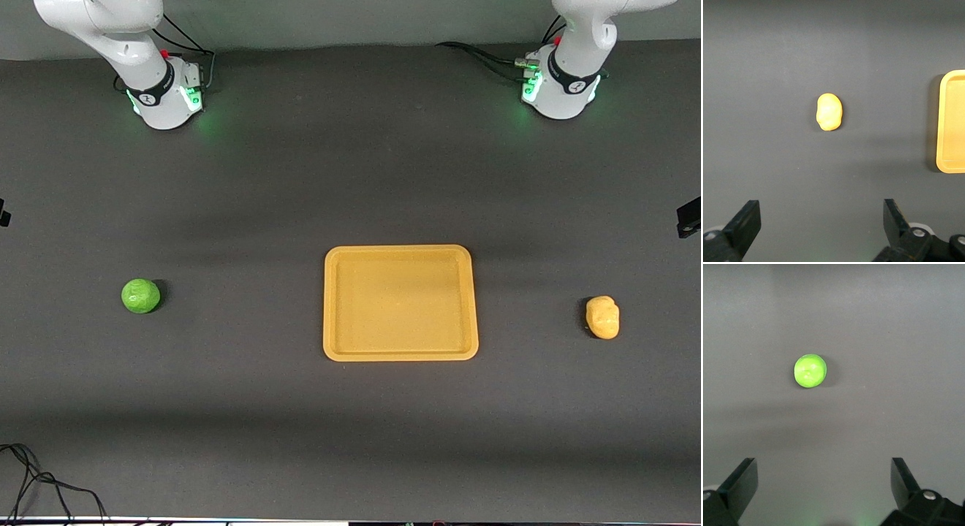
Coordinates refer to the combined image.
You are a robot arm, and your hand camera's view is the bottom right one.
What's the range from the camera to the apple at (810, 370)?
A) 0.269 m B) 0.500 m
B
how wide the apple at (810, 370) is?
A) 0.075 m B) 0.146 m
A
